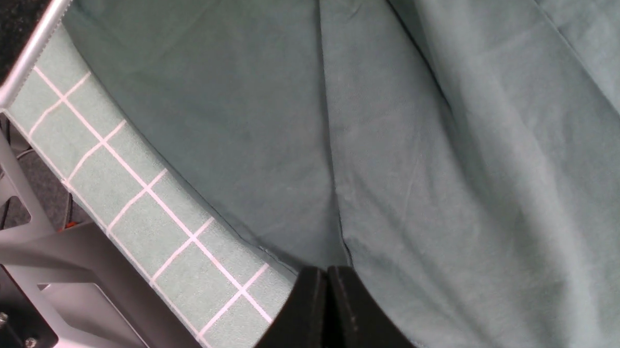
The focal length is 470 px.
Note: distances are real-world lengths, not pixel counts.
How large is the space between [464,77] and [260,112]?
130 millimetres

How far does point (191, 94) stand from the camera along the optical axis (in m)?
0.33

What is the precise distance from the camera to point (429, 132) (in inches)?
11.47

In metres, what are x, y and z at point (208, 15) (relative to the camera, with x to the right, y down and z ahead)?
(-0.071, -0.111, 0.333)

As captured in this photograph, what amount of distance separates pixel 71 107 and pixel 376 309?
32.0 centimetres

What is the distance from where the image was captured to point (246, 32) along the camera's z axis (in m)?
0.33

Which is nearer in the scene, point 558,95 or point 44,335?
point 558,95

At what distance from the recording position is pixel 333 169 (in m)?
0.30

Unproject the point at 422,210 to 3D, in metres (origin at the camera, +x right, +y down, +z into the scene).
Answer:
(0.068, 0.022, 0.285)

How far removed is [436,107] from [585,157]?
0.09 meters

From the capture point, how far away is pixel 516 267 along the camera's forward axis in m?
0.27

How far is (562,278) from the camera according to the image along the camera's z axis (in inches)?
10.45

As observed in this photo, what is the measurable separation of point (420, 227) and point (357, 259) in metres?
0.04

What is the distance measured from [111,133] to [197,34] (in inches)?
3.63

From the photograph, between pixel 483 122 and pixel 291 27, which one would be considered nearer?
pixel 483 122

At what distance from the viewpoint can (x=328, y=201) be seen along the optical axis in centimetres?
29.7

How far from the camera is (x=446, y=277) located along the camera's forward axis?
277 mm

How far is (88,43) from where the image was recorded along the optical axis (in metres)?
0.34

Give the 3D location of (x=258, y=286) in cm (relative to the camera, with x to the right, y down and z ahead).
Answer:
(-3.3, 7.2, 29.9)

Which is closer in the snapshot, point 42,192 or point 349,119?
point 349,119

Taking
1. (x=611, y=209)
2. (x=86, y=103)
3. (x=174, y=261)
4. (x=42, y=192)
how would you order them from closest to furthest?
(x=611, y=209), (x=174, y=261), (x=86, y=103), (x=42, y=192)

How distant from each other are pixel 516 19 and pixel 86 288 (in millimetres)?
508

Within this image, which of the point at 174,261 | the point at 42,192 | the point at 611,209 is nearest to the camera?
the point at 611,209
